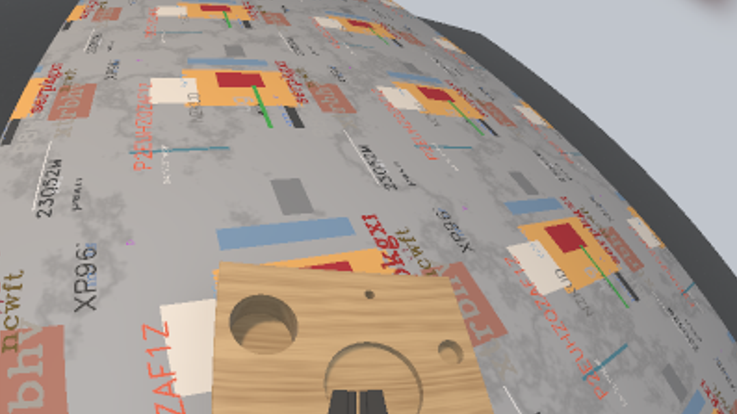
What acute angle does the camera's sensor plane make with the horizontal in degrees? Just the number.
51
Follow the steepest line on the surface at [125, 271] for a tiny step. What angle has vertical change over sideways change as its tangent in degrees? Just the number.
0
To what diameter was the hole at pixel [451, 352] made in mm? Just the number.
11
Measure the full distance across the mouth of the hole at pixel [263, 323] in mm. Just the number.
25
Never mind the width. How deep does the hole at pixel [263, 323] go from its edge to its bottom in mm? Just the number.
14
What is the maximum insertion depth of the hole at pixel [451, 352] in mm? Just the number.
5
